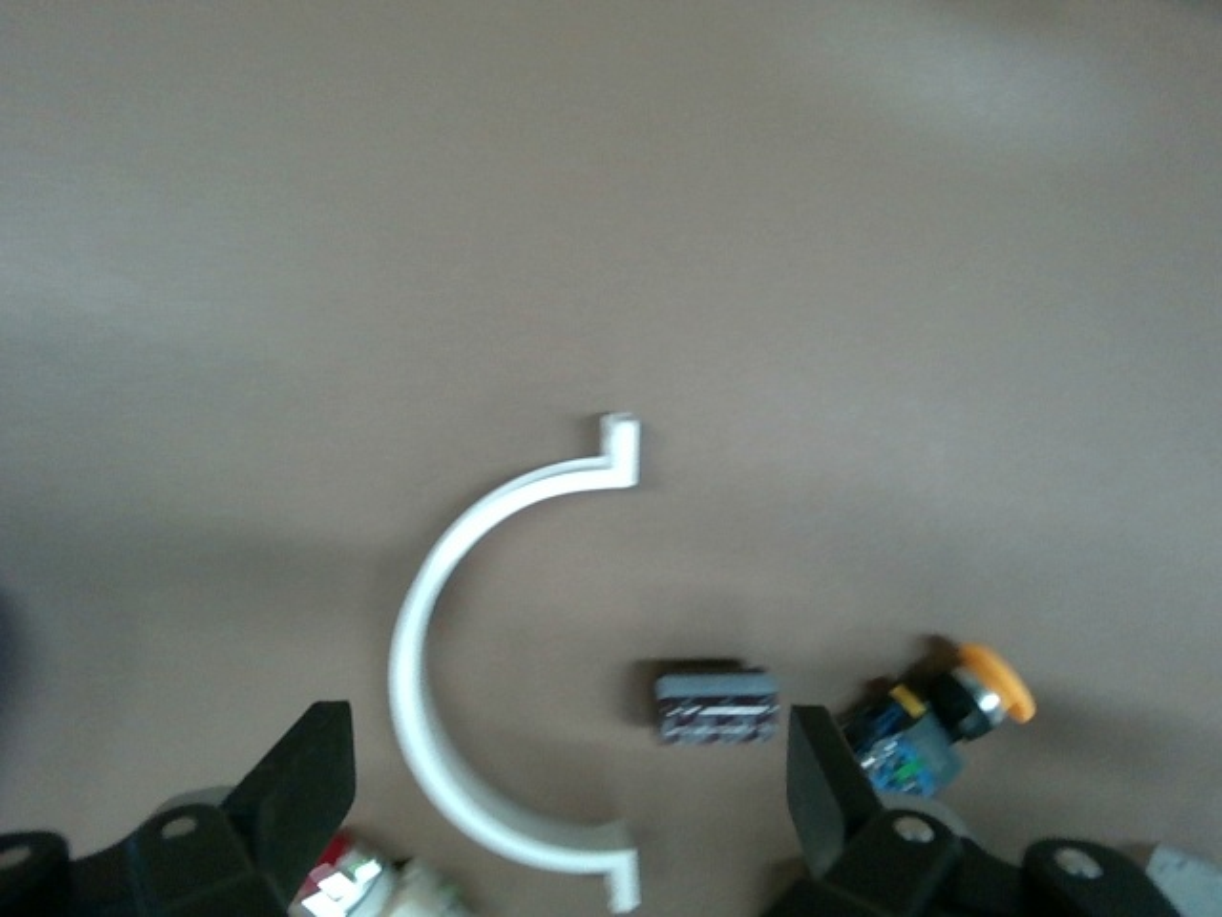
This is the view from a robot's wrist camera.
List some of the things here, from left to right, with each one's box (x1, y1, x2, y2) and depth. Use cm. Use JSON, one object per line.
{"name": "white curved plastic part", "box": [390, 413, 640, 913], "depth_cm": 28.5}
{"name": "small dark rectangular block", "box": [653, 669, 779, 745], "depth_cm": 28.7}

